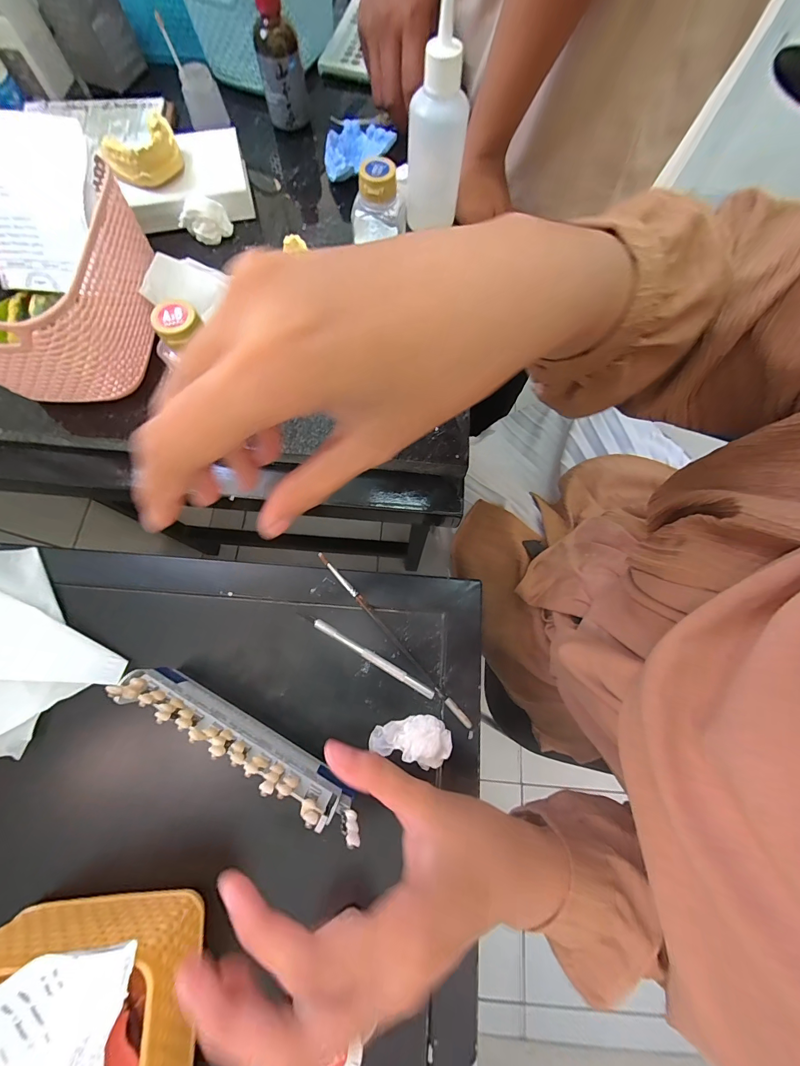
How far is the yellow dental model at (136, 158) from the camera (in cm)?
33.5
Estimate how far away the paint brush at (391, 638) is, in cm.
31.5
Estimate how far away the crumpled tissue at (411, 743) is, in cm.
28.5
